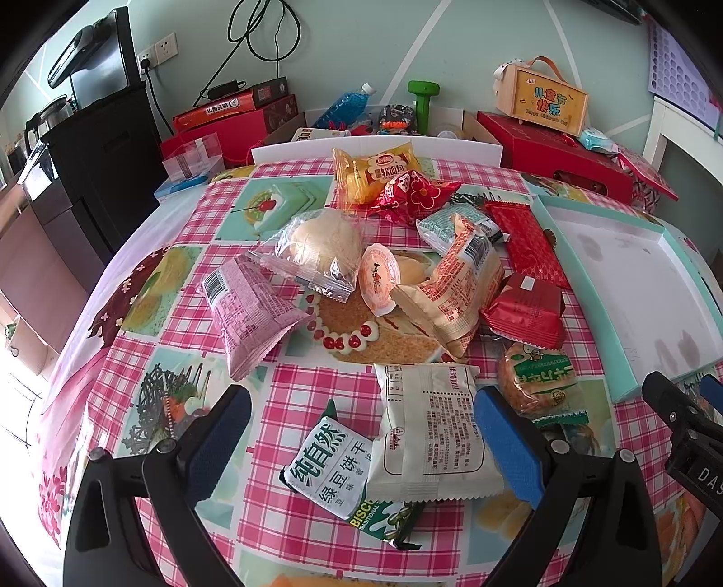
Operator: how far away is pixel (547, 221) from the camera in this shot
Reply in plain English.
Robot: The distance between the lens and pixel (547, 221) is 22.8cm.
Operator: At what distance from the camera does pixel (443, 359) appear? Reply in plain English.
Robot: The distance from the camera to pixel (443, 359) comes out to 17.5cm.
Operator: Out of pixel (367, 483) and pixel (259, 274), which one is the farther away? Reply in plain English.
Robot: Of pixel (367, 483) and pixel (259, 274), the one sitting further away is pixel (259, 274).
